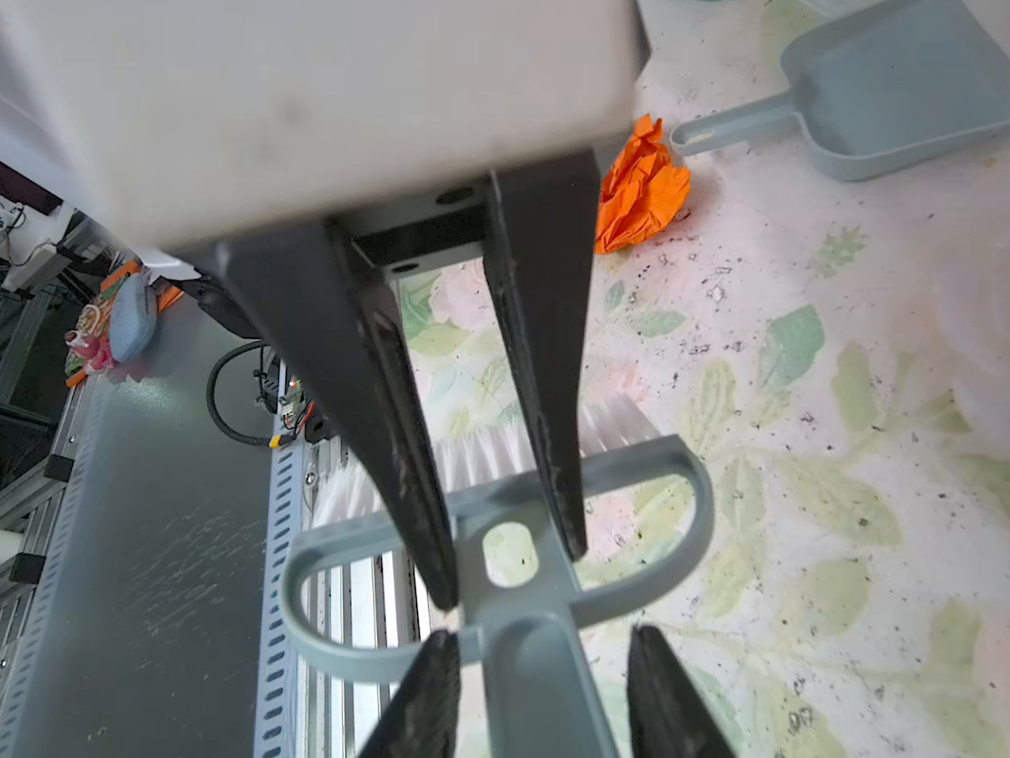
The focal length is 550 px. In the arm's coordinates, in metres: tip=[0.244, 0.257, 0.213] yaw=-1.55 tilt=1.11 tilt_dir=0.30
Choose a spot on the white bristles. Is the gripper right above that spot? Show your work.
White bristles: pixel (477, 454)
Going straight down, the gripper lands at: (548, 661)
Offset right in the image ≈ -0.035 m
Offset up in the image ≈ 0.053 m
Image right, in the arm's axes = (cos(yaw), sin(yaw)) = (cos(-1.55), sin(-1.55)) = (0.021, -1.000)
Image up, in the arm's axes = (-sin(yaw), cos(yaw)) = (1.000, 0.021)
Move = offset right * image right + offset up * image up = -0.035 * (0.021, -1.000) + 0.053 * (1.000, 0.021) = (0.052, 0.036) m
Goal = tip + move = (0.244, 0.257) + (0.052, 0.036) = (0.296, 0.293) m
Distance to move = sqrt(0.052^2 + 0.036^2) = 0.063 m
Lined up (within 0.02 m)? 0.063 >= 0.02, so no
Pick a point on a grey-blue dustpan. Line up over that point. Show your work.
Grey-blue dustpan: pixel (906, 77)
Going straight down, the gripper lands at: (548, 661)
Offset right in the image ≈ 0.157 m
Offset up in the image ≈ 0.301 m
Image right, in the arm's axes = (cos(yaw), sin(yaw)) = (cos(-1.55), sin(-1.55)) = (0.021, -1.000)
Image up, in the arm's axes = (-sin(yaw), cos(yaw)) = (1.000, 0.021)
Move = offset right * image right + offset up * image up = 0.157 * (0.021, -1.000) + 0.301 * (1.000, 0.021) = (0.304, -0.151) m
Goal = tip + move = (0.244, 0.257) + (0.304, -0.151) = (0.548, 0.106) m
Distance to move = sqrt(0.304^2 + (-0.151)^2) = 0.339 m
Lined up before the move (within 0.02 m)? 0.339 >= 0.02, so no
